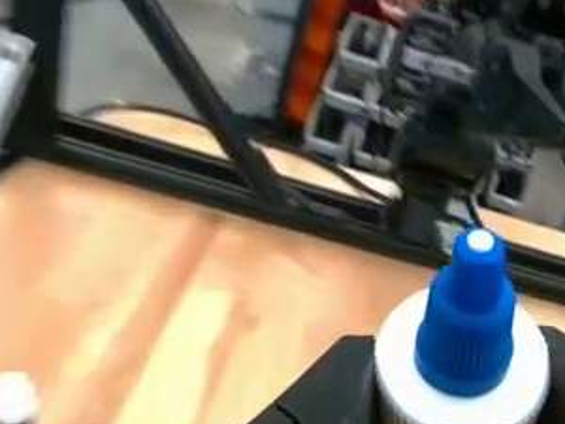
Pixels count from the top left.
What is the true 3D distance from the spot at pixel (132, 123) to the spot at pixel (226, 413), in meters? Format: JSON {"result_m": 0.390}
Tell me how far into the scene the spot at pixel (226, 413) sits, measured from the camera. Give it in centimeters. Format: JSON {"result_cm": 37.8}
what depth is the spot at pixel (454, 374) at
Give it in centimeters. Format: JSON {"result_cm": 8.0}
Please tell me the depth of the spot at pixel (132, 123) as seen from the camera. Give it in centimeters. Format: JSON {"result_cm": 68.2}
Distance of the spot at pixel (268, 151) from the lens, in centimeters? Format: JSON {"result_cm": 73.2}
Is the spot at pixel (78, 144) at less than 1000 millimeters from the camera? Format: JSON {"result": true}
